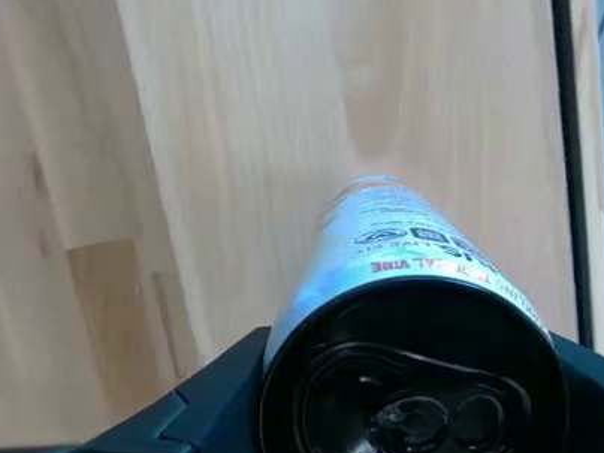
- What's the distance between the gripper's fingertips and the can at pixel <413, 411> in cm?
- 2.6 cm
